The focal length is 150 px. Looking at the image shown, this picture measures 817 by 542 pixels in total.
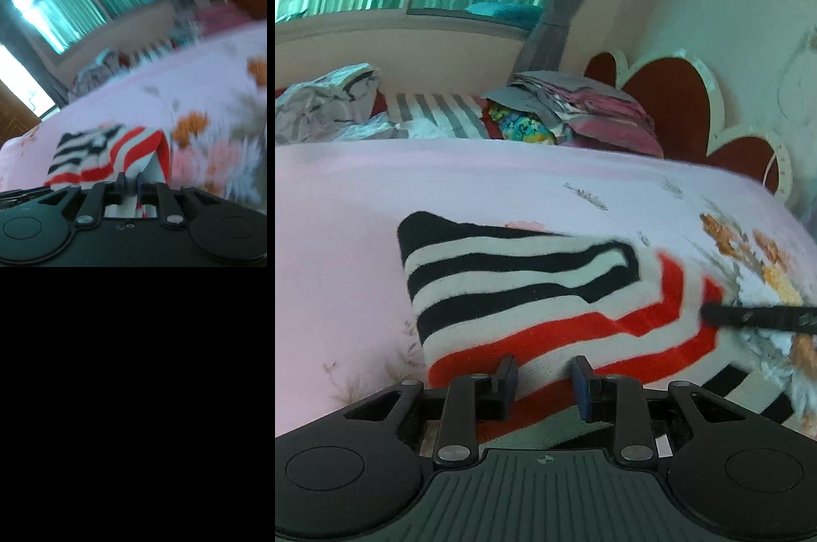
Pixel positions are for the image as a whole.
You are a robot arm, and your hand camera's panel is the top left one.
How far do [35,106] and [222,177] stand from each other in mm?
4107

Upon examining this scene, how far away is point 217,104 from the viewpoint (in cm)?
21.3

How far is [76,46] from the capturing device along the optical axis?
1493 millimetres

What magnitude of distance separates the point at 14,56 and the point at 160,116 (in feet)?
6.784

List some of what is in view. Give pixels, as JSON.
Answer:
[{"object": "window", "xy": [68, 23]}]

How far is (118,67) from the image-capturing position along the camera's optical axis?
1.257 metres

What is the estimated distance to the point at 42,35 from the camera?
133.8 centimetres

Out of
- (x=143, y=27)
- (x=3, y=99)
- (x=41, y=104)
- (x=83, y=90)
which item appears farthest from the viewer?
(x=41, y=104)

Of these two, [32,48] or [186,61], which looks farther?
[32,48]

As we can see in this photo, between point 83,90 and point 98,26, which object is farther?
point 98,26

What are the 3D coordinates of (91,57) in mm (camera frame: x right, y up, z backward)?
(-490, 903, -1586)

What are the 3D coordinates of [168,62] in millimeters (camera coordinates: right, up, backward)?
(95, 191, -370)

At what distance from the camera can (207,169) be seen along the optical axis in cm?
16.2

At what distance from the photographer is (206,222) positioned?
1.95 inches

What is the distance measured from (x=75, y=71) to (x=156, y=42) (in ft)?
3.360

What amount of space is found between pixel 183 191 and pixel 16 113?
2737mm

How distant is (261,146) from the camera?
13.8cm

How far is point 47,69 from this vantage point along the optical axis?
1.632m
